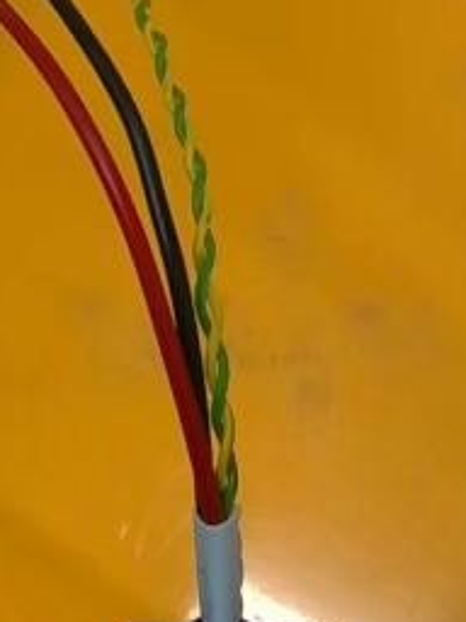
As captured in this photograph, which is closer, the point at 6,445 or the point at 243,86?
the point at 243,86

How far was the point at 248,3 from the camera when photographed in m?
0.227

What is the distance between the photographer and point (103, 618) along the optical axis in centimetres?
30.8

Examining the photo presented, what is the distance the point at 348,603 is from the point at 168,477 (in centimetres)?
6.9

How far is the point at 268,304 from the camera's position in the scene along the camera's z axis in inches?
10.25

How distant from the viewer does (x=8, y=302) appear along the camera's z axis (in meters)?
0.263

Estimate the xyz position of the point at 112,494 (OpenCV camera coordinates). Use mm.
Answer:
(-35, 53, 288)

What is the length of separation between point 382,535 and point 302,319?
0.074m

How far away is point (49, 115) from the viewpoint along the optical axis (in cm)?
24.0

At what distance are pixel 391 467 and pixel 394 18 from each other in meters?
0.127

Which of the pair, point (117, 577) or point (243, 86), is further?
point (117, 577)

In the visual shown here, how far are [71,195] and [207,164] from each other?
37mm

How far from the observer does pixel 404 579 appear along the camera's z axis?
0.297 meters

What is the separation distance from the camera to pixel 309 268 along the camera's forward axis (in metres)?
0.255

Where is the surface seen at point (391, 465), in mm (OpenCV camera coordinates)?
(45, 43, 280)

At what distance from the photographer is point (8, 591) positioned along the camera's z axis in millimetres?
305

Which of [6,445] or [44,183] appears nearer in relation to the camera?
[44,183]

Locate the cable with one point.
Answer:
(214, 504)
